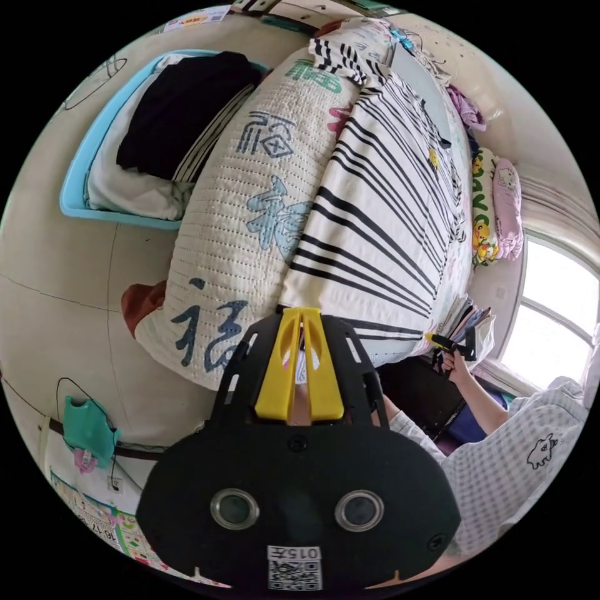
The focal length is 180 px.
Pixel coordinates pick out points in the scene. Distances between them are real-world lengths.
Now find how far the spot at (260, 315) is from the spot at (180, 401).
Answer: Roughly 78.1 centimetres
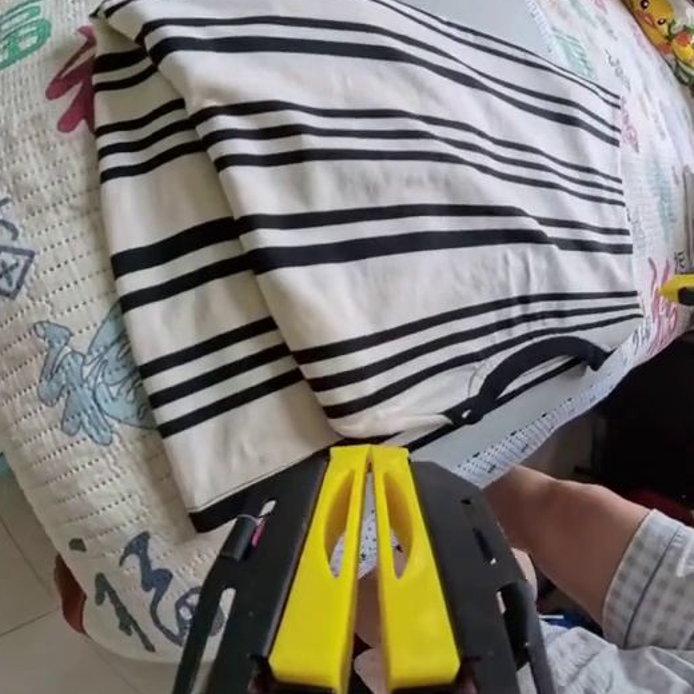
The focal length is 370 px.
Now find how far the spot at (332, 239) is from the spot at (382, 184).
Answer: Roughly 5.4 centimetres
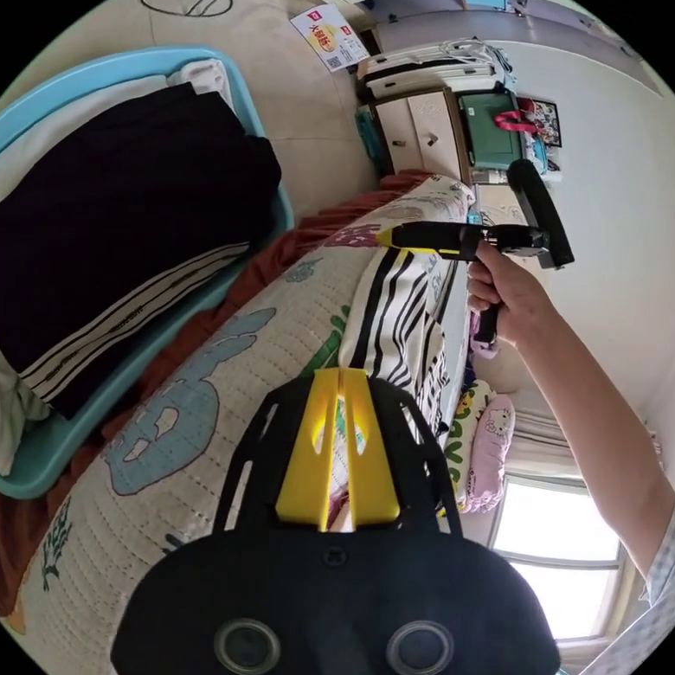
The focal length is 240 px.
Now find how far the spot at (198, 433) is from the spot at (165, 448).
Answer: Roughly 2.0 centimetres
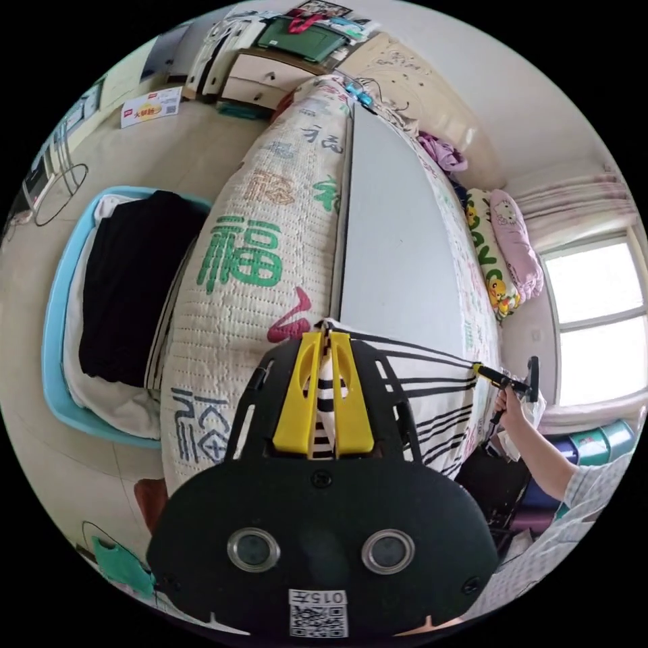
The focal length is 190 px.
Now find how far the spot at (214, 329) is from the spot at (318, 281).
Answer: Roughly 12.7 centimetres
